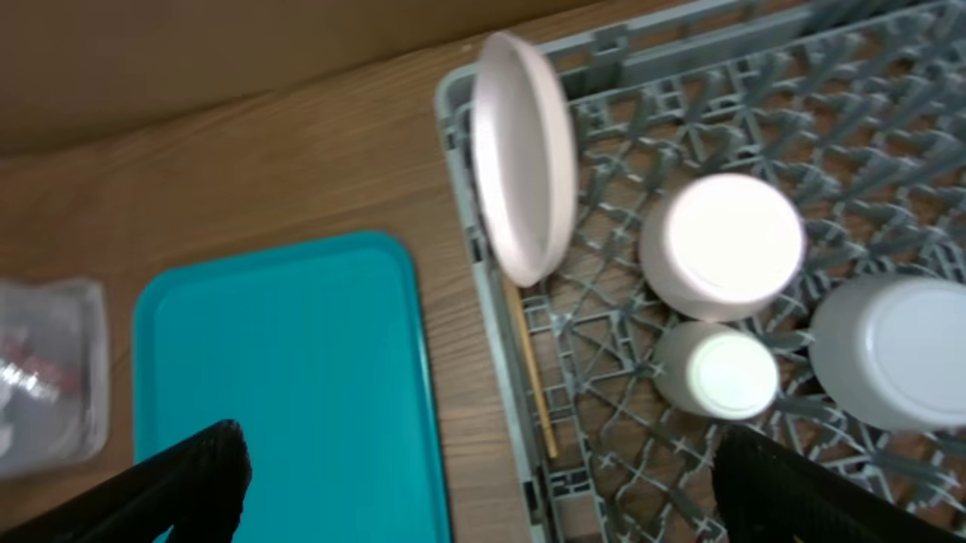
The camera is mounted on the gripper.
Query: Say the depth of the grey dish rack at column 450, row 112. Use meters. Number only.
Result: 0.406
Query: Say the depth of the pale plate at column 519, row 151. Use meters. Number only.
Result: 0.377
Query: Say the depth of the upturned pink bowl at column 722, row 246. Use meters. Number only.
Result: 0.358
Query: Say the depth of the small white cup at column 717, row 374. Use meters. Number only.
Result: 0.323
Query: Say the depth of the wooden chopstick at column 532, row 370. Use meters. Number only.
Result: 0.419
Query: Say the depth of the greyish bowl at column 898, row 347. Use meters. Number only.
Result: 0.326
